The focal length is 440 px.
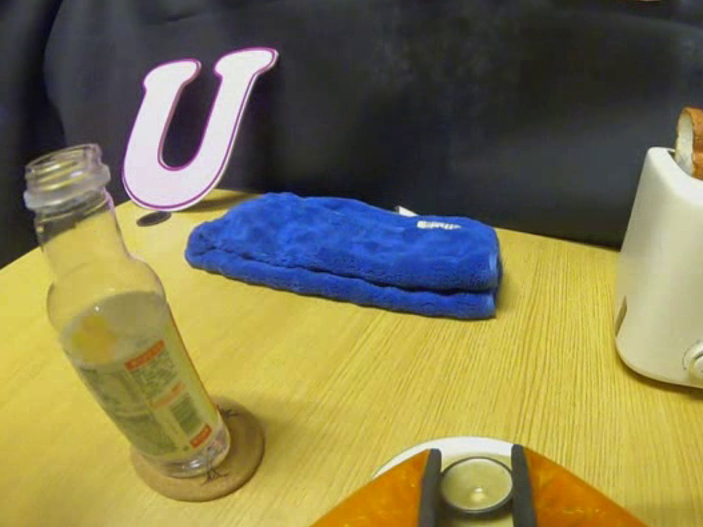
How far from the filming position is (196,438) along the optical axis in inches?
7.95

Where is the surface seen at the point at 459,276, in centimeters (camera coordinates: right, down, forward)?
(9.2, 1.3, 35.3)

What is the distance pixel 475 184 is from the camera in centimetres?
51.7

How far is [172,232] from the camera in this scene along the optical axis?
0.572 meters

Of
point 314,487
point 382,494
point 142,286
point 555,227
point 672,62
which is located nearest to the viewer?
point 382,494

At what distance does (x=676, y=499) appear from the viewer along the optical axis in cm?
15.4

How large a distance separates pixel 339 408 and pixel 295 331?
4.04 inches

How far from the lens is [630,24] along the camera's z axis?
0.321m

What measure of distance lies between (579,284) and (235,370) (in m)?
0.342

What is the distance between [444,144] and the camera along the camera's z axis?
20.18 inches

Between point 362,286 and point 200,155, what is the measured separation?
1.310 feet

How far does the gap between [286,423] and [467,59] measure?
0.464m

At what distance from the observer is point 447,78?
466mm

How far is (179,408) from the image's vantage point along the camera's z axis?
0.190 m

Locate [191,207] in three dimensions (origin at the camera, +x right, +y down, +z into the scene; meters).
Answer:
(-0.266, -0.100, 0.657)

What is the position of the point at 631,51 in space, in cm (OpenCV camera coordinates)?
(28.3, -27.4, 33.7)

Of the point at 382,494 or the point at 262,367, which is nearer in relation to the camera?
the point at 382,494

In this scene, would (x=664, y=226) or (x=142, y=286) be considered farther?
(x=664, y=226)

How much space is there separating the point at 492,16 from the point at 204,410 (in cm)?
50.6

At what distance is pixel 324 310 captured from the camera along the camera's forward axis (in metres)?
0.383

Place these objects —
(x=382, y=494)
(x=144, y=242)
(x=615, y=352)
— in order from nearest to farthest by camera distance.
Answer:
(x=382, y=494), (x=615, y=352), (x=144, y=242)

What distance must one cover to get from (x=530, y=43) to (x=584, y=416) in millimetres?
439

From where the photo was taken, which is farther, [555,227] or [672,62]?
[555,227]
